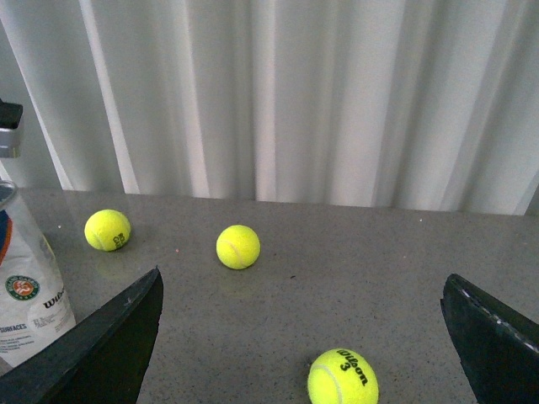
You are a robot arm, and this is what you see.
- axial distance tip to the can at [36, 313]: 14.2 centimeters.
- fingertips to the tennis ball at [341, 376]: 25.5 centimeters.
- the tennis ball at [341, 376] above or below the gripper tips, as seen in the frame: Below.
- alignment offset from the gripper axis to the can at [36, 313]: Left 22.7 centimeters, down 17.3 centimeters.
